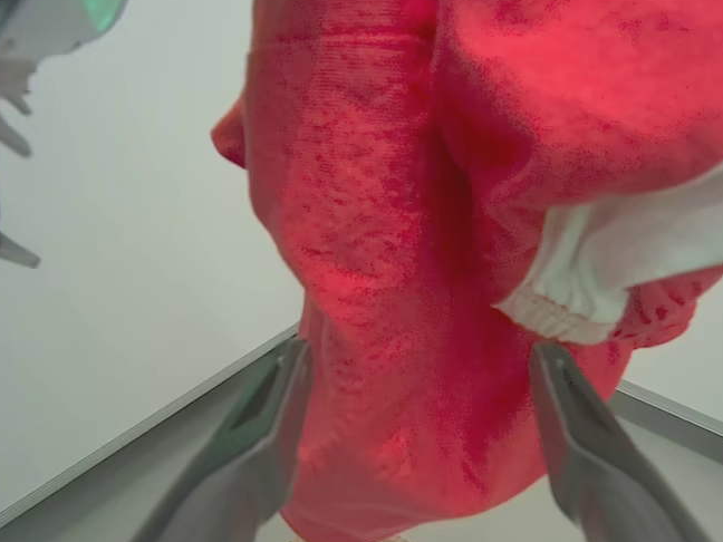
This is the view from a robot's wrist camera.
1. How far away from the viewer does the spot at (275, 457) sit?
87 millimeters.
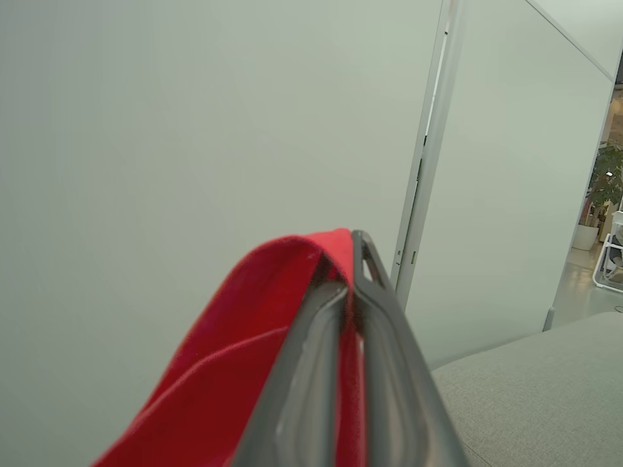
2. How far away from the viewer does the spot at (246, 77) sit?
503 millimeters.
